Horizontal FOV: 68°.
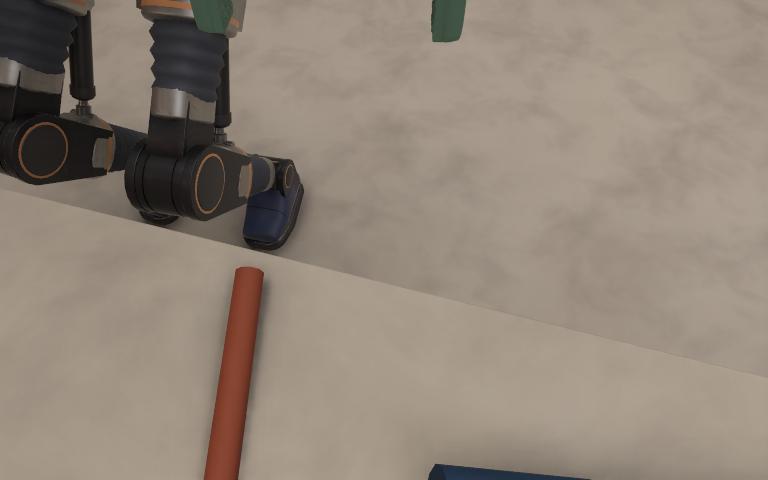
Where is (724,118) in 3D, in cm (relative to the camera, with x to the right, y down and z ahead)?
(81.7, -29.2, 136.1)

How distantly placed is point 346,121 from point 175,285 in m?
1.00

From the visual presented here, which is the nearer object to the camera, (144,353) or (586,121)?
(144,353)

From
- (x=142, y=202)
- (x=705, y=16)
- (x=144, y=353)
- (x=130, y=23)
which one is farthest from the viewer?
(x=130, y=23)

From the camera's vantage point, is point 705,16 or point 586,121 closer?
point 586,121

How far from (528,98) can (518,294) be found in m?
0.56

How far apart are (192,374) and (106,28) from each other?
1580mm

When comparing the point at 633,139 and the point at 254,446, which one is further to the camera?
the point at 633,139

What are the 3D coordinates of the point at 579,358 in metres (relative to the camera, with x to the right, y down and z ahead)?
(0.147, 0.089, 0.428)

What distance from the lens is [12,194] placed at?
0.54 m

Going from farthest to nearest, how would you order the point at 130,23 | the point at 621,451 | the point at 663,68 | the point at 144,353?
the point at 130,23 → the point at 663,68 → the point at 144,353 → the point at 621,451

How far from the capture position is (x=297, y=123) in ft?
4.65

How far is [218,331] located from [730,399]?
1.265 feet

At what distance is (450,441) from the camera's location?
1.308 ft

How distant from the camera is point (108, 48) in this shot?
1616 millimetres

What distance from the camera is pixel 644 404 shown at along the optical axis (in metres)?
0.41

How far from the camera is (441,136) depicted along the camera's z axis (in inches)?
53.98

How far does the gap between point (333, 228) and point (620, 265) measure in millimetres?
602

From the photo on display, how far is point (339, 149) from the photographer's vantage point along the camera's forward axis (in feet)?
4.47

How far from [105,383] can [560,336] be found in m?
0.35

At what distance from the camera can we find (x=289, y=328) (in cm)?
45.2

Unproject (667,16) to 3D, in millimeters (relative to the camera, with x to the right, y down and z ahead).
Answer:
(790, -623, 1581)

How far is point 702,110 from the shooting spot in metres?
1.38
